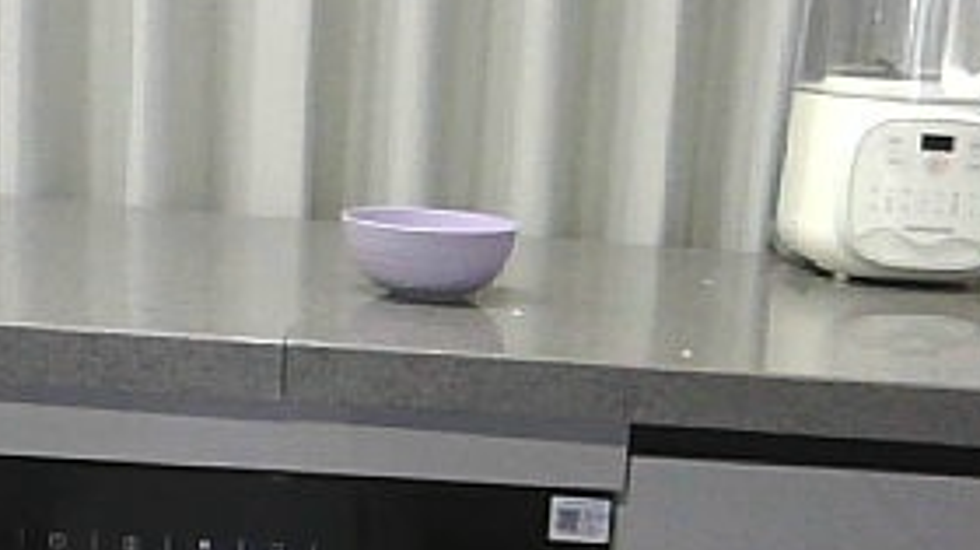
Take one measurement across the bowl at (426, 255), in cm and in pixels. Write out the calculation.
Actual size ≈ 11.3 cm
Edge pixels: (355, 255), (509, 255)
Size in the image = 509 - 355 = 154 px
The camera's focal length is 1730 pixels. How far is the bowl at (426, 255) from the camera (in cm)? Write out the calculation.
Distance = focal length * actual size / size in the image = 1730 * 11.3 / 154 = 126.9 cm
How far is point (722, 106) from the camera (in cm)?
176.6
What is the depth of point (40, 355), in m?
1.10
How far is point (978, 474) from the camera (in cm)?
115.8
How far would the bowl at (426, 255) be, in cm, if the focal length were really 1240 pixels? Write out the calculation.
Distance = focal length * actual size / size in the image = 1240 * 11.3 / 154 = 91.0 cm
